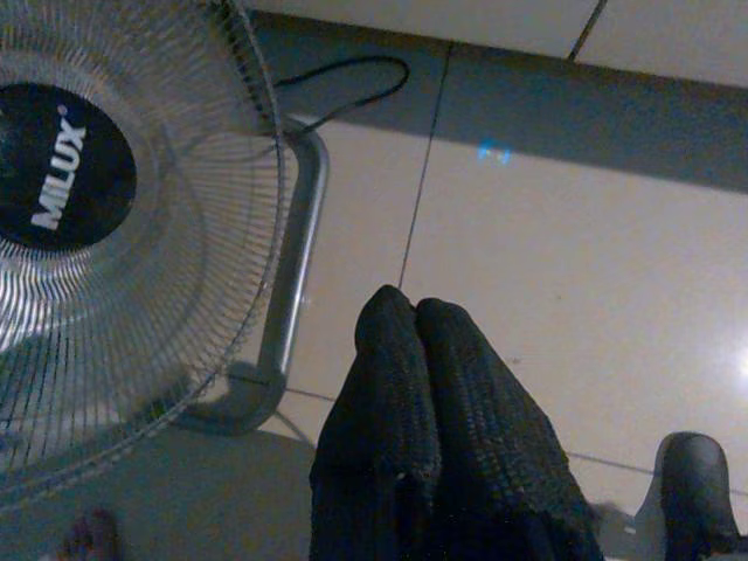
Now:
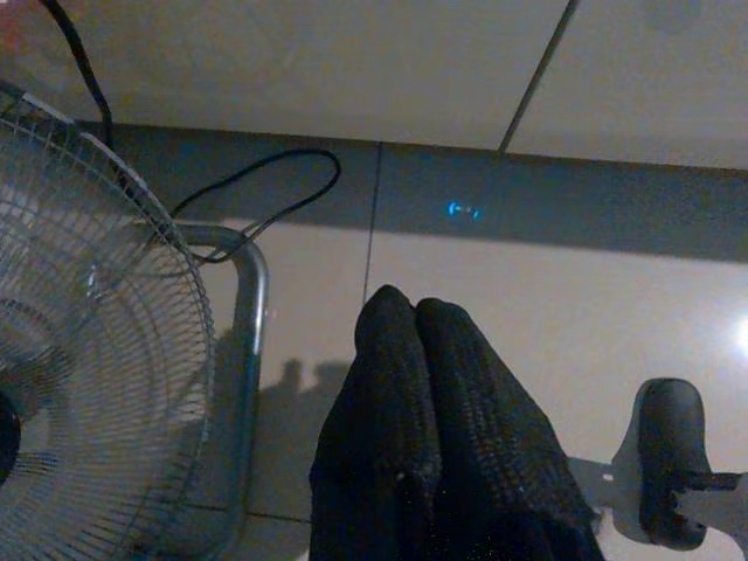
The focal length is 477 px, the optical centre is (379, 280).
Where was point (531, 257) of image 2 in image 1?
[583, 173]
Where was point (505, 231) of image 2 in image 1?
[561, 147]
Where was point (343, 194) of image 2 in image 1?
[407, 100]
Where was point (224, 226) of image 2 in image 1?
[293, 118]
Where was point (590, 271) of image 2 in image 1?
[640, 191]
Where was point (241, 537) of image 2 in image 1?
[279, 410]
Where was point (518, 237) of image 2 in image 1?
[572, 153]
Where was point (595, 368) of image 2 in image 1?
[638, 280]
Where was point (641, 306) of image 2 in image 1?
[687, 227]
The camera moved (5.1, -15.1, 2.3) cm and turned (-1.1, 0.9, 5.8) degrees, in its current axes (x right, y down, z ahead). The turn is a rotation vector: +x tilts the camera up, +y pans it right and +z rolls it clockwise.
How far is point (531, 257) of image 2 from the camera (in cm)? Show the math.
Same point in image 1: (583, 173)
Lens distortion: small
Without the rotation = (583, 173) rotated by (1.1, -0.9, -5.8) degrees = (563, 144)
Disparity in y = 144 - 257 = -113 px
Pixels from centre = 144 - 280 = -136 px
Depth = (focal length * move down - pixels from centre * move ahead) / disparity = (477 * (-15.1) - (-136) * 2.3) / (-113) = (-7202.7 - (-312.8)) / (-113) = -6889.9 / (-113) = 61.0 cm
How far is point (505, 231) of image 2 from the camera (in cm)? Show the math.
Same point in image 1: (561, 147)
Lens distortion: small
Without the rotation = (561, 147) rotated by (1.1, -0.9, -5.8) degrees = (539, 120)
Disparity in y = 120 - 231 = -111 px
Pixels from centre = 120 - 280 = -160 px
Depth = (focal length * move down - pixels from centre * move ahead) / disparity = (477 * (-15.1) - (-160) * 2.3) / (-111) = (-7202.7 - (-368)) / (-111) = -6834.7 / (-111) = 61.6 cm
